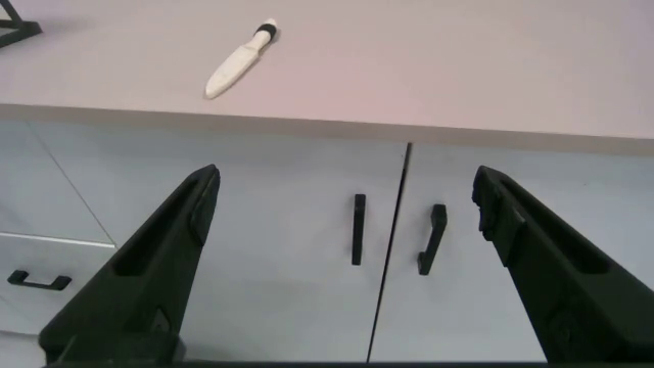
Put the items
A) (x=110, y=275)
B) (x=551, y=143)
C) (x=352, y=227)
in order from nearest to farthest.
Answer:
(x=110, y=275) → (x=551, y=143) → (x=352, y=227)

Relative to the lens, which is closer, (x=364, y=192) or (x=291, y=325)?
(x=364, y=192)

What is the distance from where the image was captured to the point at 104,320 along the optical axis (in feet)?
0.21

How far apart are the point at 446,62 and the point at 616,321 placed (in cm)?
34.4

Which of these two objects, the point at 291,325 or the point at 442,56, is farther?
the point at 291,325

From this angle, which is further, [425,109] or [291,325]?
[291,325]

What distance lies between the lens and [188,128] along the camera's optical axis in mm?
305

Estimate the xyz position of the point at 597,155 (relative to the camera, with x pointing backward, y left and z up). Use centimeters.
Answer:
(-28.3, -23.6, 2.3)

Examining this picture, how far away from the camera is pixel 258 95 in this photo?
31.5 cm

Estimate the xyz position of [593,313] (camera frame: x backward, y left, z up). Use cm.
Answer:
(-6.6, -5.4, -2.7)

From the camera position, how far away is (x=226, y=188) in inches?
14.91

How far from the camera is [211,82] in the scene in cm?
31.9

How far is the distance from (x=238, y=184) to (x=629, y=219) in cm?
39.9

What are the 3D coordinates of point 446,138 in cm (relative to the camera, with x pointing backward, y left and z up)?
(-28.0, -10.3, 3.7)

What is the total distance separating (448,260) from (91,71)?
0.46m

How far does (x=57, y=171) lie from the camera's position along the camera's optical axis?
40.8cm

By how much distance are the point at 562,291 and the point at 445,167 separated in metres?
0.24

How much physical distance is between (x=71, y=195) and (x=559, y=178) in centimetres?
56.9

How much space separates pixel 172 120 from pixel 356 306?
36.6 centimetres

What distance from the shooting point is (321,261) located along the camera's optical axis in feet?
1.45

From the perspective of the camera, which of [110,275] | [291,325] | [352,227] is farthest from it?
[291,325]

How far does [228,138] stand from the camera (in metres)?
0.33

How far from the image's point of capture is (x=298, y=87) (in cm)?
32.6
